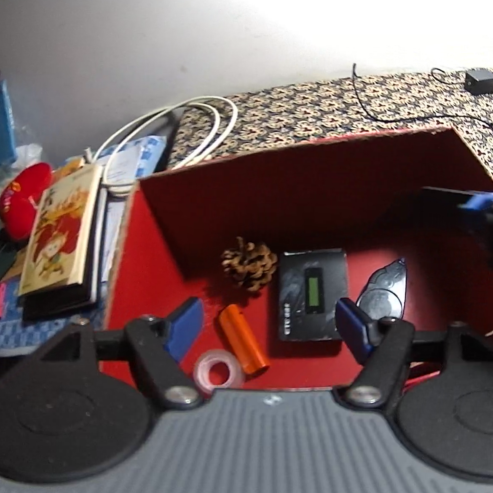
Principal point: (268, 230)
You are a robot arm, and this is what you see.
I need the 3D location of the tape roll in the camera's coordinate frame (x right, y down, z forward). What is it in mm? -> (-59, 117, 259)
What is the position of the pine cone expressed in the camera frame? Axes: x right, y down, z forward. Answer in mm. -> (-25, 33, 290)
